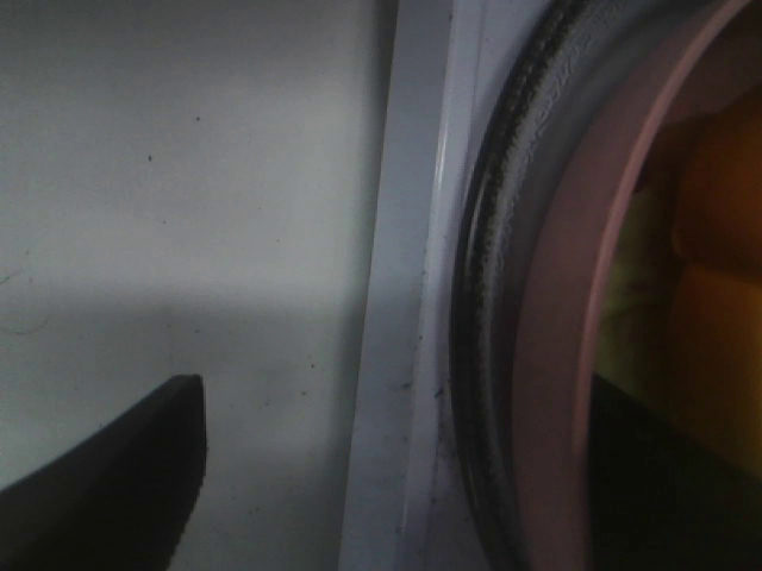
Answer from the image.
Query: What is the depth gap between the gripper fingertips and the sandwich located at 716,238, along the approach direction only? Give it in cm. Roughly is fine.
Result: 2 cm
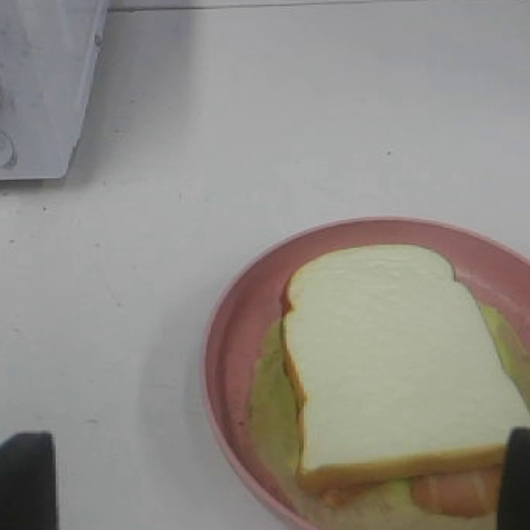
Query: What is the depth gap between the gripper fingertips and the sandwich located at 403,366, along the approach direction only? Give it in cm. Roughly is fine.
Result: 23 cm
